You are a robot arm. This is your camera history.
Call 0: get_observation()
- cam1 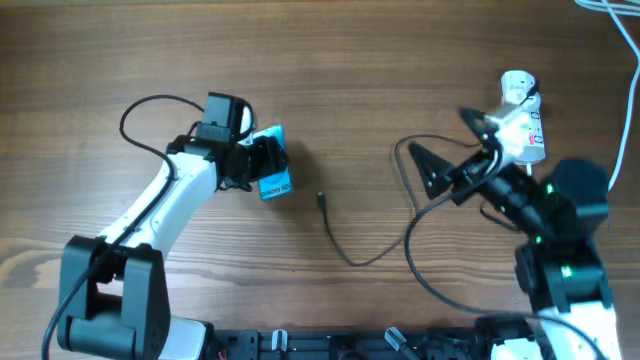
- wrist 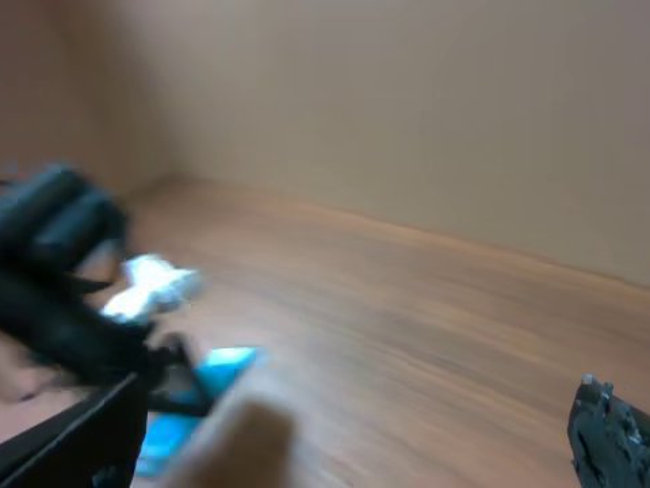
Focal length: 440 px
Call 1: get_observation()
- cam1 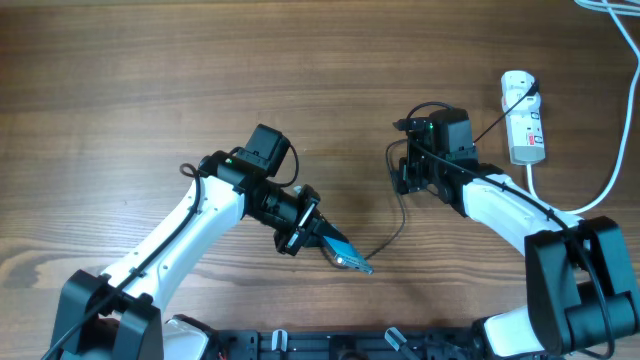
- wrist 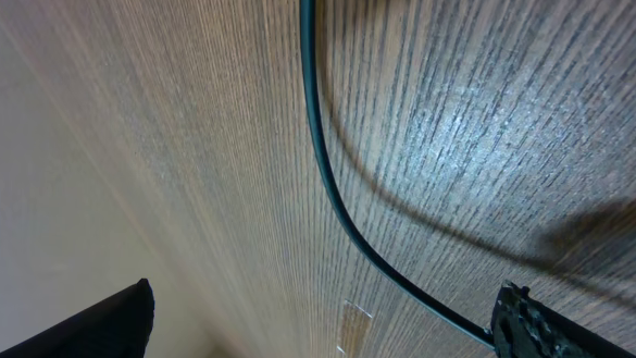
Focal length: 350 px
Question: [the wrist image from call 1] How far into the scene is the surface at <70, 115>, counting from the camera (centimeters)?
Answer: 35.9

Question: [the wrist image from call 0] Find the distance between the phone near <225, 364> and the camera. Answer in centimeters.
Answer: 39.6

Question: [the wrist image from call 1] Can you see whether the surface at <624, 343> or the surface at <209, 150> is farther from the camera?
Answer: surface at <209, 150>

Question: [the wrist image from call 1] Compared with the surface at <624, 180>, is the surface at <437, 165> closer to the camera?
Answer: Nope

